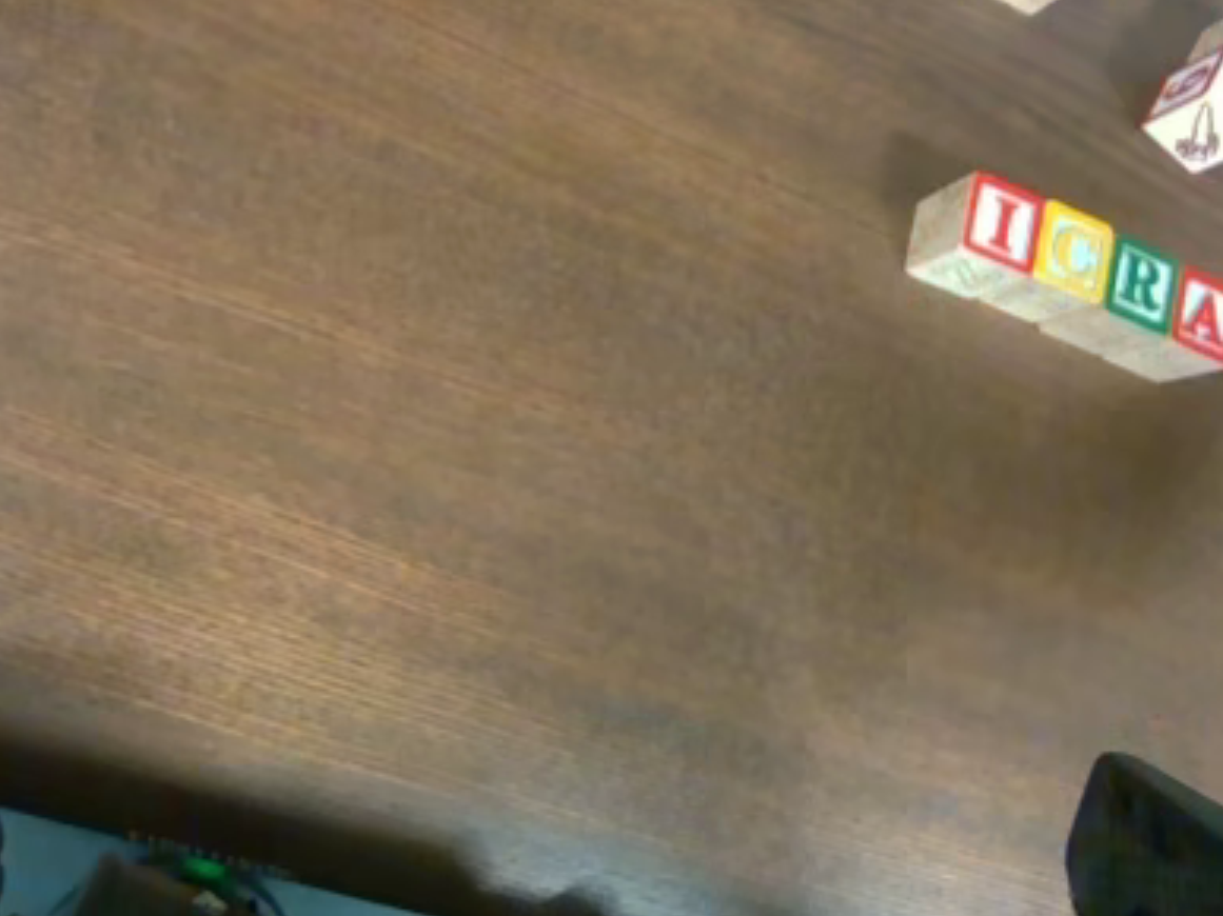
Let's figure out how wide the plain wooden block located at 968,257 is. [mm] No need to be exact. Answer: 40 mm.
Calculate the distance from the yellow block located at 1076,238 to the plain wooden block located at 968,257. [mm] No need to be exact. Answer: 42 mm.
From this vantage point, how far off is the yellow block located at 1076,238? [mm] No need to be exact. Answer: 354 mm.
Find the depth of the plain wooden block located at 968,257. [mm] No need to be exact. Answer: 347 mm.
